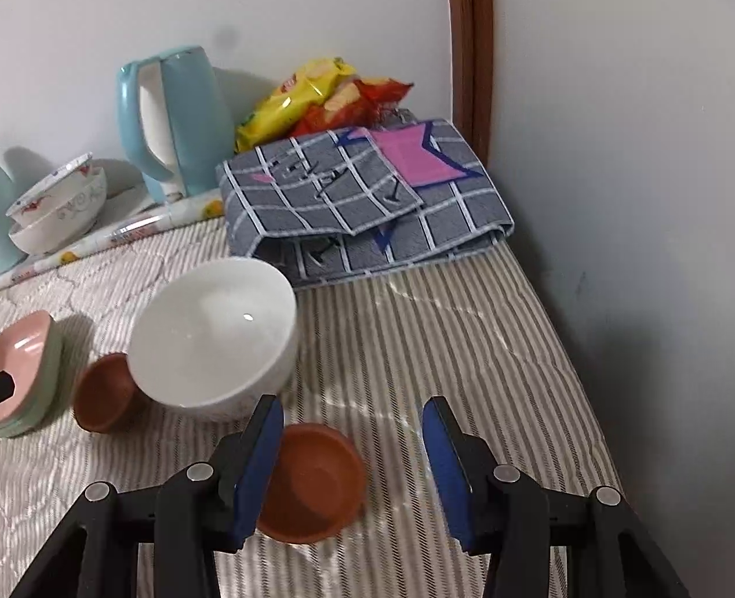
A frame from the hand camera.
**Question:** Can you tell how far the point at (414, 558) is from the camera in inches?
**Answer:** 6.4 inches

**Question:** which one is more distant the point at (480, 464) or the point at (357, 479)
**Answer:** The point at (357, 479)

**Question:** From the camera's point of view, which is nearer: the point at (601, 495) or the point at (425, 551)?
**Answer:** The point at (601, 495)

**Question:** For this image, determine the depth of the point at (67, 249). (Unit: inches)
**Answer:** 14.5 inches

**Question:** Estimate how far from the lens the point at (193, 70) is. (Unit: inches)
**Answer:** 12.9 inches

